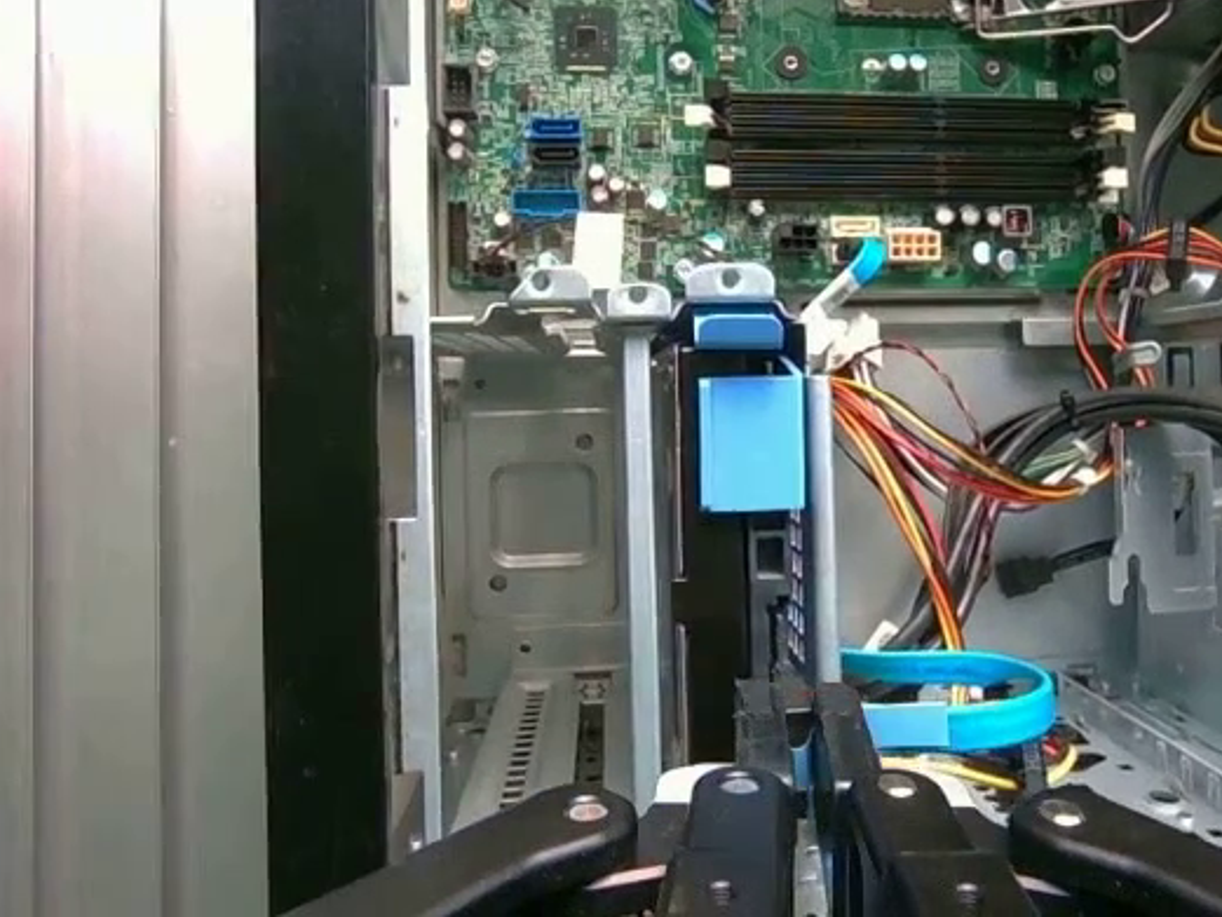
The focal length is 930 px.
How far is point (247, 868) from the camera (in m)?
0.31
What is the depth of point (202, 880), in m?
0.31
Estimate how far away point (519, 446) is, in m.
0.33
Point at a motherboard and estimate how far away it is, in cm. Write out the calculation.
Pixel: (714, 55)
Edges: (444, 42), (1115, 42)
Size in the image = 1115 - 444 = 671 px
Real size ≈ 24.0 cm
Depth = focal length * real size / size in the image = 930 * 24.0 / 671 = 33.3 cm
